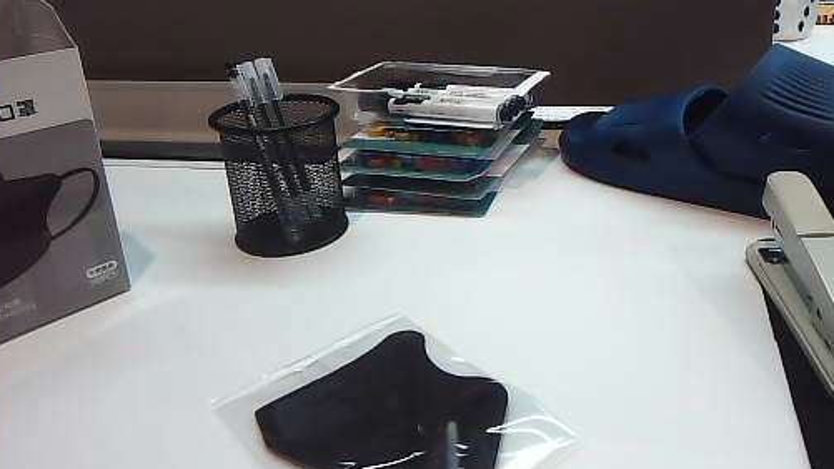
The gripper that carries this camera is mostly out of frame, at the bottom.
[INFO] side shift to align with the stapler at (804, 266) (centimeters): right: 16.0
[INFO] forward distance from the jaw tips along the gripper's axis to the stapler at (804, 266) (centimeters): 27.4
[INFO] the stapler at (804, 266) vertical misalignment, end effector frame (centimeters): down: 19.7
